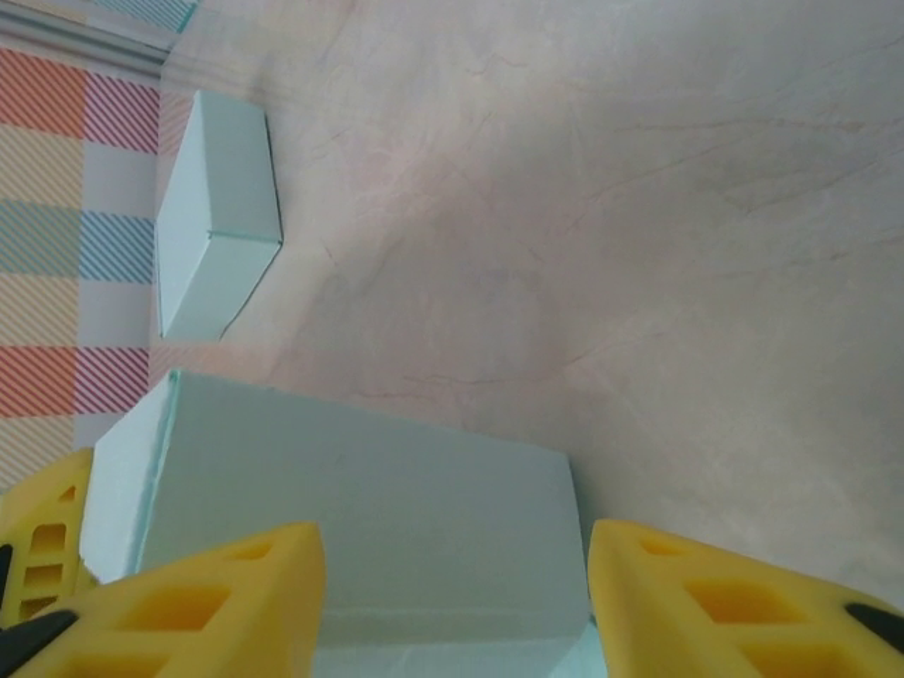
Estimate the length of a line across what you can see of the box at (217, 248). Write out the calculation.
Real size ≈ 17.7 cm
Edge pixels: (212, 340), (227, 96)
Size in pixels = sqrt((227 - 212)^2 + (340 - 96)^2) = 244 px
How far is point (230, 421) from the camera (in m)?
0.103
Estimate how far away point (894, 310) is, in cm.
9.6
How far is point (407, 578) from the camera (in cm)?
11.1
